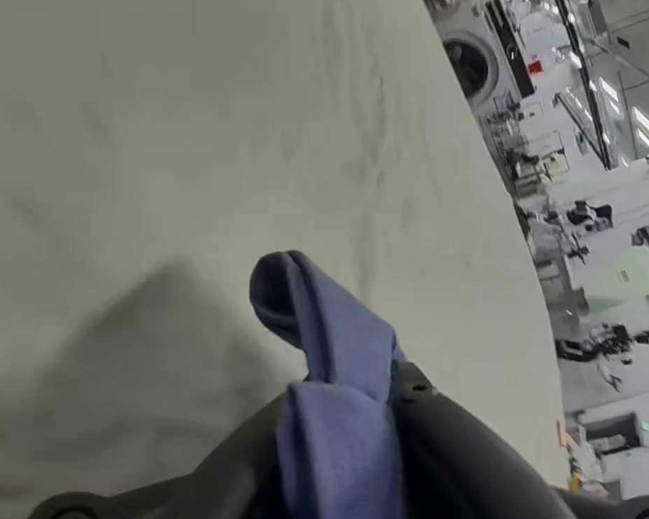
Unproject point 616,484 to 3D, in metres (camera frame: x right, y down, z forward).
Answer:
(2.434, 2.137, 2.539)

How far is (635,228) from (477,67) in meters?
6.80

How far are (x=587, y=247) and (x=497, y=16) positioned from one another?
683.3cm

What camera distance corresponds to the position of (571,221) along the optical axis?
15.115 feet

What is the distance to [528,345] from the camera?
0.75 m

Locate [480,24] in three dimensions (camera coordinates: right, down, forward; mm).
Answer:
(786, -1182, 1664)

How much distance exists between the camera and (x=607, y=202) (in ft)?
19.99

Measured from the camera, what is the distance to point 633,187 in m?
5.74

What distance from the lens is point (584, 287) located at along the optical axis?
16.511 ft

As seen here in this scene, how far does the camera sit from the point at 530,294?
39.19 inches

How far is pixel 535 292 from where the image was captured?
1.15 meters

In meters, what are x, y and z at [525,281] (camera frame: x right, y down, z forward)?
(0.528, 0.073, 0.965)

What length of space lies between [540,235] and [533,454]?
512.3 centimetres

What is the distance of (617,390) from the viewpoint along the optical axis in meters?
3.89

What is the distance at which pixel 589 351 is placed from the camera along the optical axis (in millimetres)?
3939
